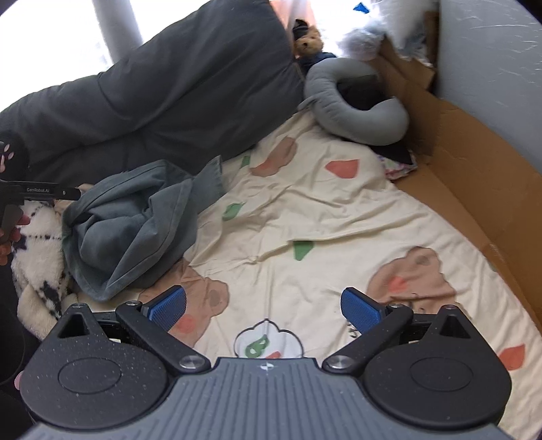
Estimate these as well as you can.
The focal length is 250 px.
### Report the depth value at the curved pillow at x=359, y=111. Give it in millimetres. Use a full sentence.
Measured from the camera, the curved pillow at x=359, y=111 is 543 mm away.

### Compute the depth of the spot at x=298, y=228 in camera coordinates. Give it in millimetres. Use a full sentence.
The depth of the spot at x=298, y=228 is 513 mm.

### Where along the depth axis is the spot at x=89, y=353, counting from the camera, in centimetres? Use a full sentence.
Along the camera's viewing axis, the spot at x=89, y=353 is 4.9 cm out.

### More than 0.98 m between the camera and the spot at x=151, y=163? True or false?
false

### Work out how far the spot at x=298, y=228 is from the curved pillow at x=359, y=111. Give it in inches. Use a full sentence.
As the crow flies, the spot at x=298, y=228 to the curved pillow at x=359, y=111 is 12.9 in.

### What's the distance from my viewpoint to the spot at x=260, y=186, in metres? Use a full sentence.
The depth of the spot at x=260, y=186 is 0.590 m.

